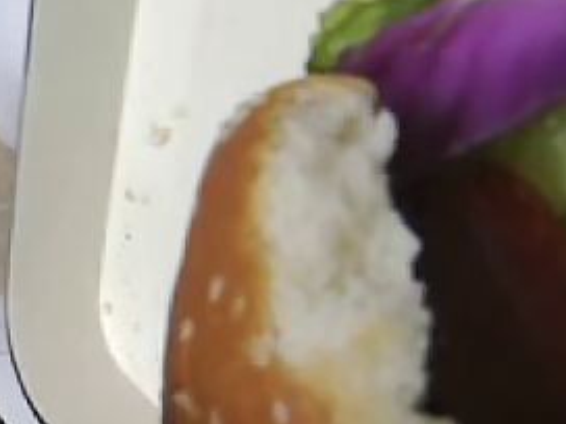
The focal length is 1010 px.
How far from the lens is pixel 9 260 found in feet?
0.881

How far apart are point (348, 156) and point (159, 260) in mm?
163

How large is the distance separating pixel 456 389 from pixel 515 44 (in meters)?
0.045

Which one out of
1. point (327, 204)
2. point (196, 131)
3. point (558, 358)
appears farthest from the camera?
point (196, 131)

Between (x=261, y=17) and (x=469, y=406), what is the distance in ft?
0.353

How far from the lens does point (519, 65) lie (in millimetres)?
121

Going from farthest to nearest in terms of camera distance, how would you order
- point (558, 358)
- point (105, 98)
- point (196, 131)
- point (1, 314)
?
1. point (1, 314)
2. point (105, 98)
3. point (196, 131)
4. point (558, 358)

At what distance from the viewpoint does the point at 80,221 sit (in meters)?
0.270

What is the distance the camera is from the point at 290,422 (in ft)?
0.288

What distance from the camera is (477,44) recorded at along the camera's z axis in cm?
12.5

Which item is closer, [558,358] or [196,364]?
[196,364]

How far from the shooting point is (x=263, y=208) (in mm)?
95

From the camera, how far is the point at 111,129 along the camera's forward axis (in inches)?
10.28

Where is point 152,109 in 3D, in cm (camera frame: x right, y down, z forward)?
(-3.2, -2.6, 24.9)

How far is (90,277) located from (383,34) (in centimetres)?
16.2

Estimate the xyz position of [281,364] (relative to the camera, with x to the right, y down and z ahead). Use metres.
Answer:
(0.000, 0.013, 0.089)

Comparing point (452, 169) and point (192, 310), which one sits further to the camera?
point (452, 169)

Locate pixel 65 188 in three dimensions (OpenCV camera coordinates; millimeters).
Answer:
(-57, -6, 263)

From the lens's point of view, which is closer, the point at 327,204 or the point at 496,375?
the point at 327,204

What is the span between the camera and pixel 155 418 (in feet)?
0.866

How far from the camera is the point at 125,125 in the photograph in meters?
0.260

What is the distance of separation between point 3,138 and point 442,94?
0.190 m
